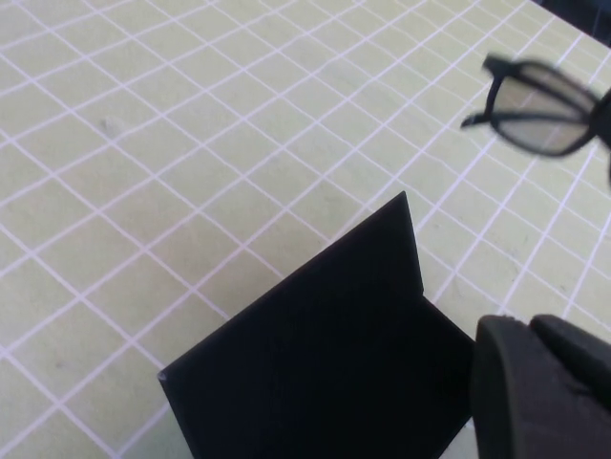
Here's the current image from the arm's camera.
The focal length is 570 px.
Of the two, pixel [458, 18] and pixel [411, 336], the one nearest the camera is pixel [411, 336].
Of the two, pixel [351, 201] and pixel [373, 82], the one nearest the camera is pixel [351, 201].
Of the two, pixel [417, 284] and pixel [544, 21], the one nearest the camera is pixel [417, 284].
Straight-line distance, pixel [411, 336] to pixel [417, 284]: 3.0 centimeters.
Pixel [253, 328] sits 24.1 centimeters from the camera.
